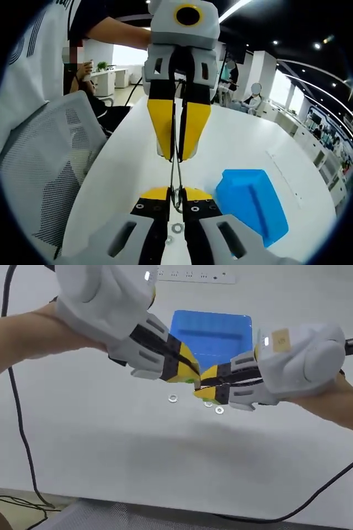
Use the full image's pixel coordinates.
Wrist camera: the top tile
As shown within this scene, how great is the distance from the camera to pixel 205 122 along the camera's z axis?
0.301ft

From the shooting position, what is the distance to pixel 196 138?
0.294 ft

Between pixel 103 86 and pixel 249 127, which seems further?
pixel 103 86

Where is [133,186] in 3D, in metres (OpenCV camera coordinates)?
(-0.084, 0.098, 0.197)

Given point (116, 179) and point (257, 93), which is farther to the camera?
point (257, 93)

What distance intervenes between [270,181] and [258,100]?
242.6cm

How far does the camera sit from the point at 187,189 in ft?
0.332

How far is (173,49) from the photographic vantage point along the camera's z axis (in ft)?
0.343

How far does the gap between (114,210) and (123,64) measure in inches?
195.89

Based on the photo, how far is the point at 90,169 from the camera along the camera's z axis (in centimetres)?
19.9

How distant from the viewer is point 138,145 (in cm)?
29.8

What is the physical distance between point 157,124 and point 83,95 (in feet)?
0.876

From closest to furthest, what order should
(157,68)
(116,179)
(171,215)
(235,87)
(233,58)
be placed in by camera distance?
(157,68) < (171,215) < (116,179) < (233,58) < (235,87)

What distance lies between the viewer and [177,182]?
226mm

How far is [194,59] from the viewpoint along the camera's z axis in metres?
0.105

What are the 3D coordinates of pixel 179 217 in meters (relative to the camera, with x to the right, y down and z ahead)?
(0.004, 0.139, 0.162)

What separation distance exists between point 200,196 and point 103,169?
0.710ft

